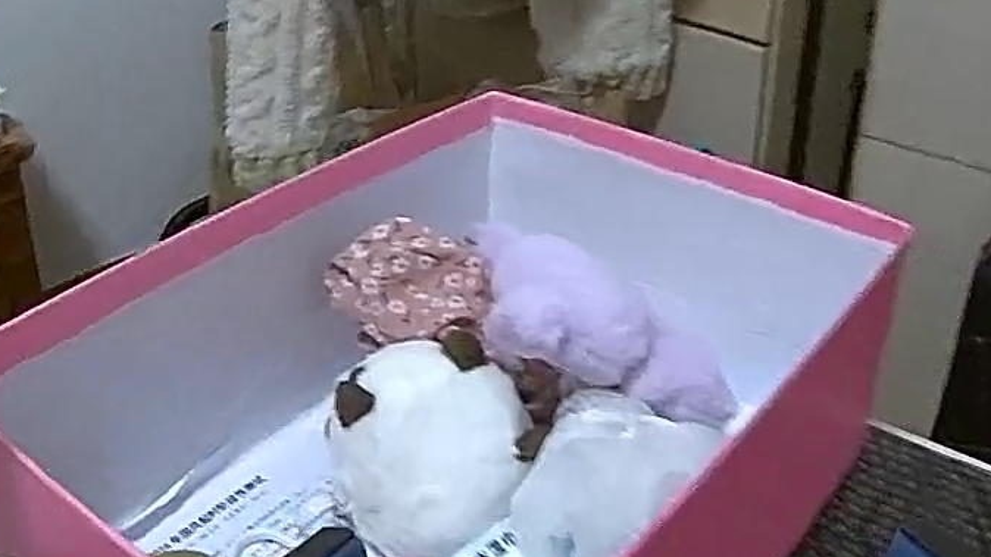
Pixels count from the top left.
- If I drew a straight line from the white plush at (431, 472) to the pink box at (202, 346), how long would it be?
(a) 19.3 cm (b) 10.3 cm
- (b) 10.3 cm
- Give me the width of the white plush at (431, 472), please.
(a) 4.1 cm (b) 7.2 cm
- (b) 7.2 cm
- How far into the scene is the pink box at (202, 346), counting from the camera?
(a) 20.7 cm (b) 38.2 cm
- (b) 38.2 cm
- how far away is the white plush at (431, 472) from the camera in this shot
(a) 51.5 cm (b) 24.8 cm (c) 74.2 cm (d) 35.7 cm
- (d) 35.7 cm
